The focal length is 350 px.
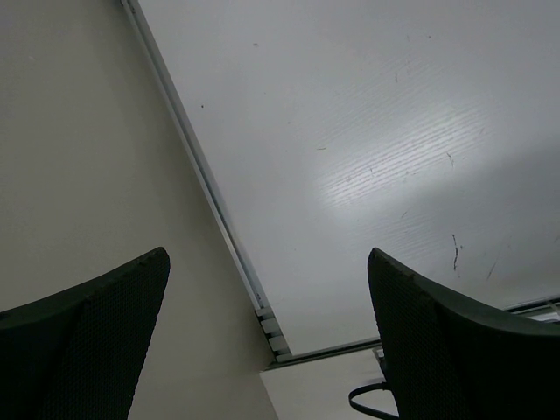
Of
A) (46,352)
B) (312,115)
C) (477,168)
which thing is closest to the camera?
(46,352)

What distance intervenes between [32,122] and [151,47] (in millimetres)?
254

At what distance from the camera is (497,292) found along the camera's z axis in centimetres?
36.0

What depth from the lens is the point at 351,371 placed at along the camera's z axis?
1.479ft

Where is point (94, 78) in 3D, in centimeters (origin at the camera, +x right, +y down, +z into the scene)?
(-27.4, -19.8, 50.1)

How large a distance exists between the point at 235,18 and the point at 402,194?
1.075 feet

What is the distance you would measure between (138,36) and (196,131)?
0.720 feet

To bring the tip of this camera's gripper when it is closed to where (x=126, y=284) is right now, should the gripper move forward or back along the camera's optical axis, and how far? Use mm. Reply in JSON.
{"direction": "back", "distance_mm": 41}

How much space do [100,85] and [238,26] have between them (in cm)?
22.2

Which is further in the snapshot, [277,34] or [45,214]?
[277,34]

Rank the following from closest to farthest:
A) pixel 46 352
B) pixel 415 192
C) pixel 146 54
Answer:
1. pixel 46 352
2. pixel 415 192
3. pixel 146 54

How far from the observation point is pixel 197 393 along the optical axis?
42.6 cm

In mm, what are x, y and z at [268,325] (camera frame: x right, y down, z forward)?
(-19, 177, 539)

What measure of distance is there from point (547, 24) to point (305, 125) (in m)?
0.255

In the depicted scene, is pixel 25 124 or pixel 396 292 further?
pixel 25 124

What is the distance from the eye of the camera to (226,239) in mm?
561

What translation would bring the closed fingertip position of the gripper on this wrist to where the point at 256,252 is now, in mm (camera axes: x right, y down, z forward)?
(-28, 41, 360)

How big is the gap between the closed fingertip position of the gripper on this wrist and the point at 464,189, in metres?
0.296

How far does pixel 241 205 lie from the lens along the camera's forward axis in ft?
1.676

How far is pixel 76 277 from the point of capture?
0.368 meters

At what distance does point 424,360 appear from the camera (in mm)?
87

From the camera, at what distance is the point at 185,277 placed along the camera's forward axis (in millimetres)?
484

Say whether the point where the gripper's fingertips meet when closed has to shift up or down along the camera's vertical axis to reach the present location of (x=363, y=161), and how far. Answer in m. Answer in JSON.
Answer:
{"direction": "up", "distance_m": 0.079}

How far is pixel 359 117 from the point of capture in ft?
1.333

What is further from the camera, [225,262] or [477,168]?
[225,262]

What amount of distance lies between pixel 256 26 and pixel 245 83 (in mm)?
74

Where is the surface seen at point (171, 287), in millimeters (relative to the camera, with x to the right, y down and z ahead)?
(-146, 99, 458)
